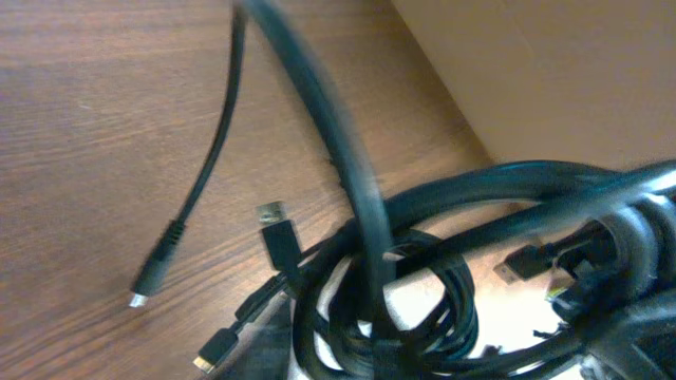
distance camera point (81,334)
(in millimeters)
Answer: 276 mm
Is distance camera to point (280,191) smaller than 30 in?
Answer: yep
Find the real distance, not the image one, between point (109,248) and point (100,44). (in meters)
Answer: 0.232 m
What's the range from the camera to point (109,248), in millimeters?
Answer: 309 mm
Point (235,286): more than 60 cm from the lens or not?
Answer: nope
